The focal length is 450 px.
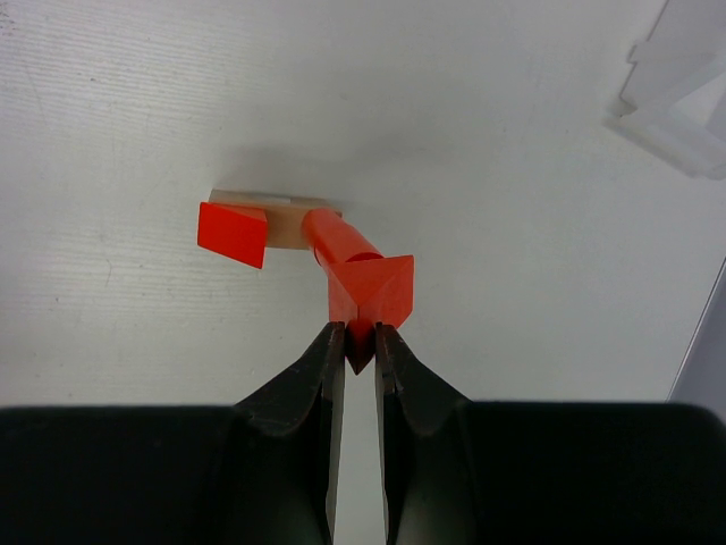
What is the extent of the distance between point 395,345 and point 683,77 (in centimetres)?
31.9

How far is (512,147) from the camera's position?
347 millimetres

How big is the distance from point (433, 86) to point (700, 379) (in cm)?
46.3

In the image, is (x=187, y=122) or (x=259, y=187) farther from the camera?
(x=259, y=187)

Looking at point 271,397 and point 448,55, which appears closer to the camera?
point 271,397

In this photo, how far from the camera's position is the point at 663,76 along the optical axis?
0.318 meters

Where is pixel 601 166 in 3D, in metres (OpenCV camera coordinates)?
(0.205, -0.088, 0.375)

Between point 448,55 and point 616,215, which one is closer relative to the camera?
point 448,55

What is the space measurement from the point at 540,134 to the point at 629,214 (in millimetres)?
125

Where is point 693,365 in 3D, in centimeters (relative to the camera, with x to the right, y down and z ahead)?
(37.3, 10.5, 49.3)

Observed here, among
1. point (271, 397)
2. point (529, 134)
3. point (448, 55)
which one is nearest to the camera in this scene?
point (271, 397)

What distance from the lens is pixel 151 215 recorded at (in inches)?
11.63

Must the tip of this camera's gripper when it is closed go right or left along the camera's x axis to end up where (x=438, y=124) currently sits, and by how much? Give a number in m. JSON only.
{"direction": "right", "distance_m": 0.058}

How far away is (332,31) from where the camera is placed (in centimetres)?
28.8

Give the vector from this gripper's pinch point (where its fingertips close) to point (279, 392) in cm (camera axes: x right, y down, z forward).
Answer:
(-1.6, 0.3, -6.2)

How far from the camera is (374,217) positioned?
0.337 metres

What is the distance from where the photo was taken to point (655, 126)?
13.21 inches

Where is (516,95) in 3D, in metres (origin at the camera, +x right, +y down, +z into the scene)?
(0.119, -0.132, 0.335)

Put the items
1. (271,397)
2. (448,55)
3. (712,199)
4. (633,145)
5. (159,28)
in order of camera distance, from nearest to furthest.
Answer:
1. (271,397)
2. (159,28)
3. (448,55)
4. (633,145)
5. (712,199)

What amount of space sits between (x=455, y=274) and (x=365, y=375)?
11.4 cm

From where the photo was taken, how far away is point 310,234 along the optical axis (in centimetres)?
23.6

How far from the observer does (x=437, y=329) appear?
15.16 inches

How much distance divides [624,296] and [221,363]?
1.236ft

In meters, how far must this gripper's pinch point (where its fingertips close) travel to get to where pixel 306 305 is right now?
0.201

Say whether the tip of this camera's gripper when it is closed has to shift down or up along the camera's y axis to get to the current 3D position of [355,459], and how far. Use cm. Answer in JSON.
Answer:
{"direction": "down", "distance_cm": 15.2}

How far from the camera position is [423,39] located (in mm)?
304

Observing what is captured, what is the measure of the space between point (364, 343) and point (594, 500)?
12.2 centimetres
